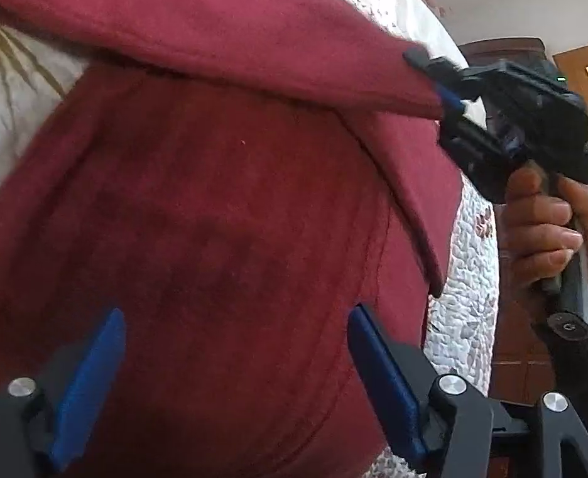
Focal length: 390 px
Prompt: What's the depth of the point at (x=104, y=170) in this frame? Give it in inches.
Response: 8.8 in

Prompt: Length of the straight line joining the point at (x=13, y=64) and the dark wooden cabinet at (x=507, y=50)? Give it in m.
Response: 1.801 m

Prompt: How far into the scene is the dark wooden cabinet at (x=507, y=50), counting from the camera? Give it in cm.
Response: 137.5 cm

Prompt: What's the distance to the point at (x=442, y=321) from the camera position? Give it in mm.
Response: 554 mm

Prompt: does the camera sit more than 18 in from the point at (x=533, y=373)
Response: yes

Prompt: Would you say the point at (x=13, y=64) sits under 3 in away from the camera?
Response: no

